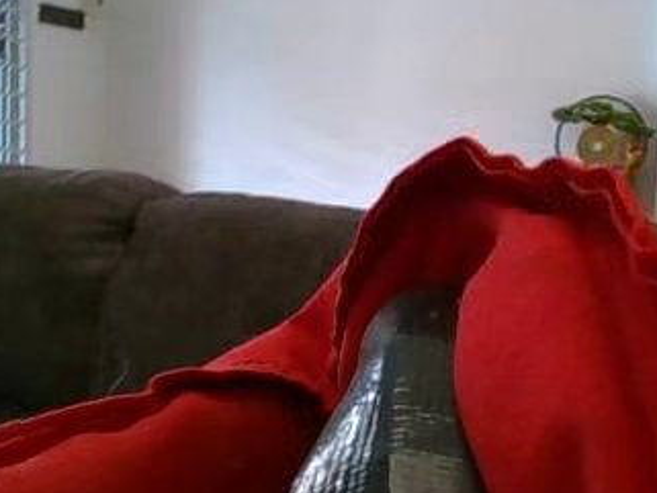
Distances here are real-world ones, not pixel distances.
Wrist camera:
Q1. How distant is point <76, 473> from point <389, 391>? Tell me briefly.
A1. The Euclidean distance from point <389, 391> to point <76, 473> measures 35 mm.

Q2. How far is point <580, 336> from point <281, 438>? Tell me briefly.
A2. Point <580, 336> and point <281, 438> sit about 40 mm from each other.

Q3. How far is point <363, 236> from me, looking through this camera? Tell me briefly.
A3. The z-distance from the camera to point <363, 236> is 101 mm.

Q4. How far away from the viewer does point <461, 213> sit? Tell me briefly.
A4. Point <461, 213> has a depth from the camera of 96 mm.

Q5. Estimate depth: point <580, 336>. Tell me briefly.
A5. Along the camera's viewing axis, point <580, 336> is 66 mm out.

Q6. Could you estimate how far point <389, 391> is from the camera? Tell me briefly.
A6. The distance from the camera to point <389, 391> is 64 mm.

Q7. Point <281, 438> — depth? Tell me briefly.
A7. The depth of point <281, 438> is 94 mm.

